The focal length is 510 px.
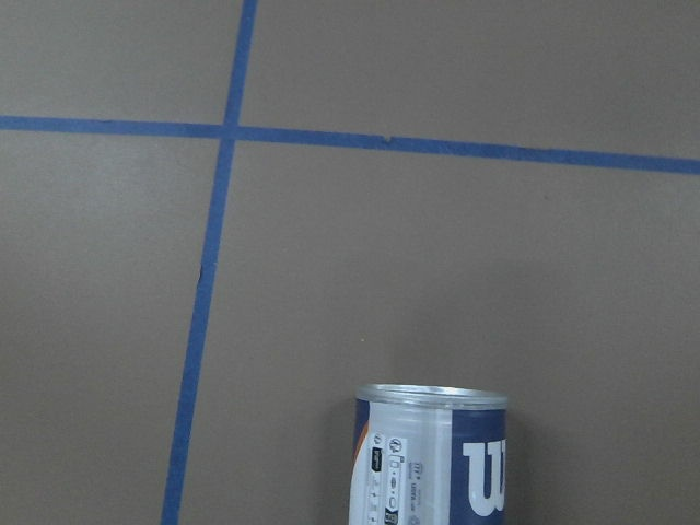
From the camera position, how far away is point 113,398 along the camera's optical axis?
30.6cm

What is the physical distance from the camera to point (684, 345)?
0.298 meters

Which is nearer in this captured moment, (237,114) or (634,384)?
(634,384)

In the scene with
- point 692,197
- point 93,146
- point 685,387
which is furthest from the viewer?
point 93,146

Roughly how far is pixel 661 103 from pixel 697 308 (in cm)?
13.3

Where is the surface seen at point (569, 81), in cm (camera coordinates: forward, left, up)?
(33.2, -14.3, 12.0)

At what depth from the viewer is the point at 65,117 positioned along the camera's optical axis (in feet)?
1.121

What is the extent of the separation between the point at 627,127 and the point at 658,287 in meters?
0.104

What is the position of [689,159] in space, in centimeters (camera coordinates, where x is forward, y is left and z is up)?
(31.9, -21.4, 6.7)

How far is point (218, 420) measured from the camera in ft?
0.988

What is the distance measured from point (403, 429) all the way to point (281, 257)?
5.27 inches

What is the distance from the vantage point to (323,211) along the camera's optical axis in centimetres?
32.2

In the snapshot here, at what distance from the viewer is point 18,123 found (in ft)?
1.122

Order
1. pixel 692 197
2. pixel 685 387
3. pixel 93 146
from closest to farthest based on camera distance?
pixel 685 387, pixel 692 197, pixel 93 146

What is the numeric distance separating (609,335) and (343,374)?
0.522ft

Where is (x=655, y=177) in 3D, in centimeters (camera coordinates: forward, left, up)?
(31.7, -19.1, 5.5)

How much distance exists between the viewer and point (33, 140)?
0.339 metres

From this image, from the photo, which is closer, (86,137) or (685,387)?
(685,387)

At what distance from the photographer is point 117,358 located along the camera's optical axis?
310mm

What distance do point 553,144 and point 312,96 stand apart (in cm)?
16.0

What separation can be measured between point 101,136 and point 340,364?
21.9cm

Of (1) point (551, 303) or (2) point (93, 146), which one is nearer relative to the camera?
(1) point (551, 303)

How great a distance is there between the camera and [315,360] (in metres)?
0.305
